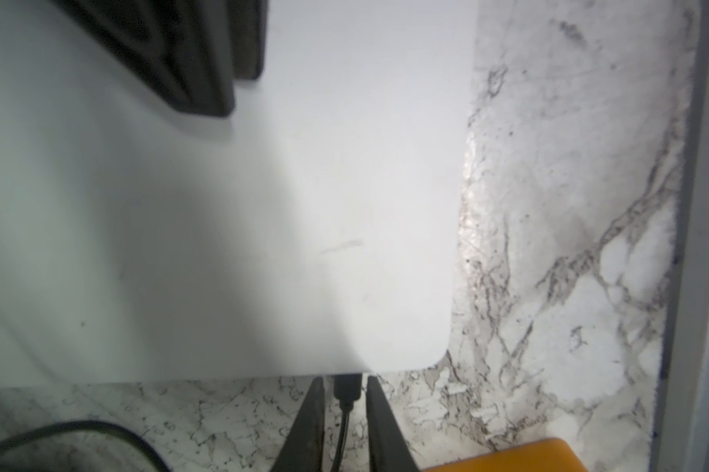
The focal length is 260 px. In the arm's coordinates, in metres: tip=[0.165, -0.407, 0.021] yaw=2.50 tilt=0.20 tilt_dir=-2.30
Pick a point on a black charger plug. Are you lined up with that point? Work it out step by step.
Black charger plug: at (348, 388)
Where the gripper would land: (338, 389)
Gap right in the picture ≈ 0.004 m
Gap up in the picture ≈ 0.000 m
Picture right, in the arm's axes = (cos(yaw), sin(yaw)) = (cos(2.50), sin(2.50)) = (-0.801, 0.598)
Picture up, in the arm's axes = (-sin(yaw), cos(yaw)) = (-0.598, -0.801)
Move = gap right * picture right + gap up * picture up = 0.004 * (-0.801, 0.598) + 0.000 * (-0.598, -0.801) = (-0.003, 0.002) m
Goal = tip + move = (0.165, -0.407) + (-0.003, 0.002) = (0.162, -0.405) m
Length of the move = sqrt((-0.003)^2 + 0.002^2) = 0.004 m
Lined up (within 0.02 m)? 0.004 < 0.02, so yes
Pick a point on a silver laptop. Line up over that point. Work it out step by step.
Silver laptop: at (197, 246)
Where the gripper would land: (338, 389)
Gap right in the picture ≈ -0.039 m
Gap up in the picture ≈ 0.053 m
Picture right, in the arm's axes = (cos(yaw), sin(yaw)) = (cos(2.50), sin(2.50)) = (-0.801, 0.598)
Picture up, in the arm's axes = (-sin(yaw), cos(yaw)) = (-0.598, -0.801)
Move = gap right * picture right + gap up * picture up = -0.039 * (-0.801, 0.598) + 0.053 * (-0.598, -0.801) = (0.000, -0.066) m
Goal = tip + move = (0.165, -0.407) + (0.000, -0.066) = (0.165, -0.473) m
Length of the move = sqrt(0.000^2 + (-0.066)^2) = 0.066 m
Lined up before moving (within 0.02 m)? 0.066 >= 0.02, so no
